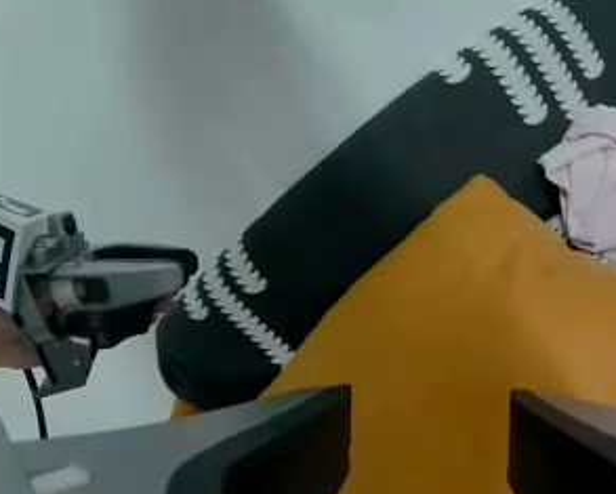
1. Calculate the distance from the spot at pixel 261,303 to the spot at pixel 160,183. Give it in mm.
I'd say 269 millimeters.
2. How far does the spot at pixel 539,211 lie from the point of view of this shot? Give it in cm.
Its depth is about 41.2 centimeters.
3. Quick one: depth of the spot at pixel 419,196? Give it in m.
The depth is 0.457 meters.
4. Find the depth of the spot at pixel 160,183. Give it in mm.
Estimated at 567 millimeters.
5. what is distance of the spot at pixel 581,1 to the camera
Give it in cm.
Somewhere near 29.9 centimeters.
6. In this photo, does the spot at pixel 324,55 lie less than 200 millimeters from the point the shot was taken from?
no
